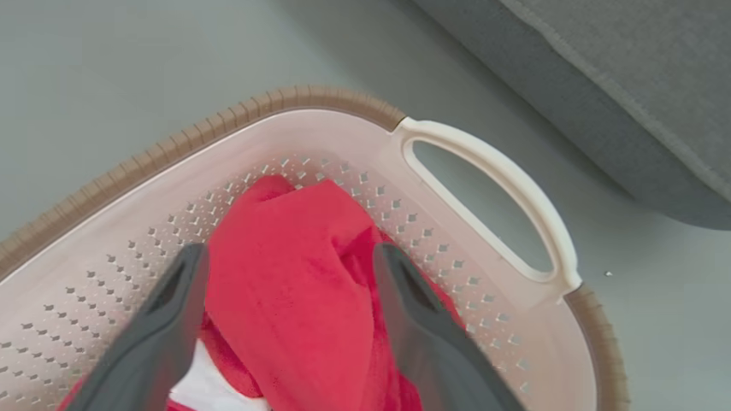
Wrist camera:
Could you estimate how far the basket seen at x=95, y=189 is from the camera?
=> Somewhere near 16.9cm.
How much depth separates the clothing seen at x=291, y=328 from the spot at pixel x=714, y=357?
=> My estimate is 24.6cm.
Distance of the spot at pixel x=684, y=11 from the lens?
=> Somewhere near 28.6cm.
Is the spot at pixel x=419, y=339 nearer the camera than the spot at pixel x=567, y=352, or is it the reverse?
=> That's the spot at pixel x=419, y=339.
Is the spot at pixel x=196, y=197 in excess of 46cm from the lens? Reply YES or NO.
=> NO.
